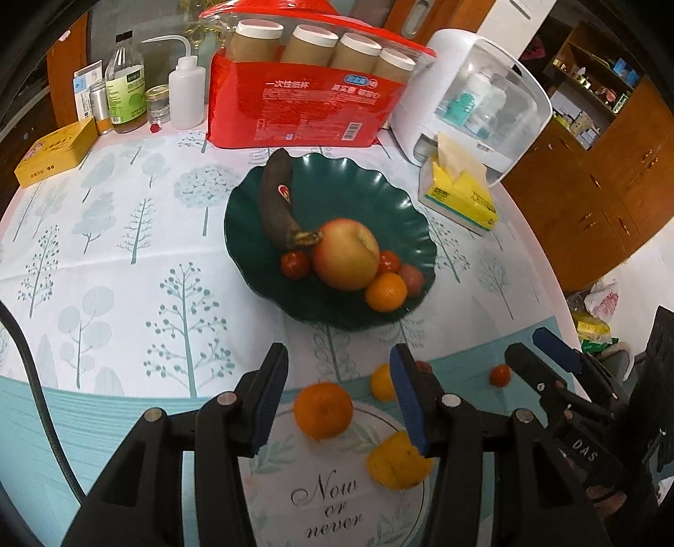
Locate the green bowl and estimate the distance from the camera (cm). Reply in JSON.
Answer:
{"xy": [405, 210], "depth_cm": 32.8}

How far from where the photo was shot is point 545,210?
1361 millimetres

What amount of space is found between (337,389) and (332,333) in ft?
0.21

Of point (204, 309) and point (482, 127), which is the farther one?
point (482, 127)

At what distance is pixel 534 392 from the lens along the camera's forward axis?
0.910ft

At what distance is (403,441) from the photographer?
171 mm

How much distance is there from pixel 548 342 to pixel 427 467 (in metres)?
0.15

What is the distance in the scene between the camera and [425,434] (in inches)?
2.62

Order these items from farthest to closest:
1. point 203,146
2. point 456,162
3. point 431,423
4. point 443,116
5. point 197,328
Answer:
1. point 443,116
2. point 456,162
3. point 203,146
4. point 197,328
5. point 431,423

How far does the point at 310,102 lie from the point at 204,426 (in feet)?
1.19

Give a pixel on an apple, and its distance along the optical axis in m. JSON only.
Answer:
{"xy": [345, 253], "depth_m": 0.211}

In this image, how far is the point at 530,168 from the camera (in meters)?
1.37

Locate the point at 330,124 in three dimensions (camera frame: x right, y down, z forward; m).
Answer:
(-0.007, -0.241, 0.334)

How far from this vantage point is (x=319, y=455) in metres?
0.18

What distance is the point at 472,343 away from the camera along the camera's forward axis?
284mm

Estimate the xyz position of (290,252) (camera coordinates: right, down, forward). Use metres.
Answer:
(-0.041, -0.030, 0.234)

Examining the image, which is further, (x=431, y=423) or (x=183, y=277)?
(x=183, y=277)

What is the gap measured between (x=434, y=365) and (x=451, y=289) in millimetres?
109

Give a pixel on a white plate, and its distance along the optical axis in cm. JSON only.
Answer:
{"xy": [295, 471], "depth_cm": 17.1}

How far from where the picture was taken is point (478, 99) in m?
0.35

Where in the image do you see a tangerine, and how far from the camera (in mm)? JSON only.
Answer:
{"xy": [324, 409], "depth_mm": 172}
